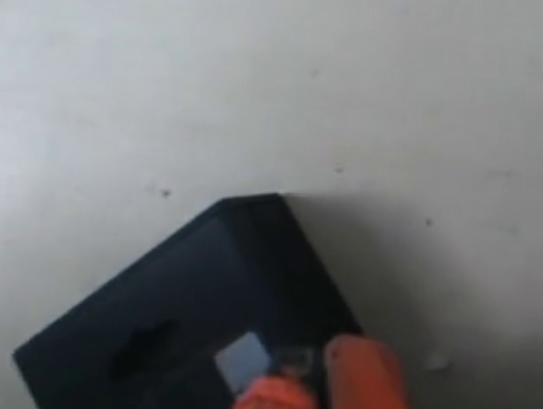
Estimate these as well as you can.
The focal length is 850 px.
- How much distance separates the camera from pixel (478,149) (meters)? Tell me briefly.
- 0.142 m from the camera.
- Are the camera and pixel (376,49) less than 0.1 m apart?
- no
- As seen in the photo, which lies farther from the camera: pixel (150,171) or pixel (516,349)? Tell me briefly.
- Pixel (150,171), I'd say.
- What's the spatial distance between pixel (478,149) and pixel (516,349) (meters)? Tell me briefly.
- Just about 0.034 m.
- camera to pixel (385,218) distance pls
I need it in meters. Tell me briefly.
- Maybe 0.150 m.
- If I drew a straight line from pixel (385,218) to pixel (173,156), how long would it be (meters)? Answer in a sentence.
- They're about 0.045 m apart.
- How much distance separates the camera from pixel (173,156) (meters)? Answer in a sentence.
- It's about 0.168 m away.
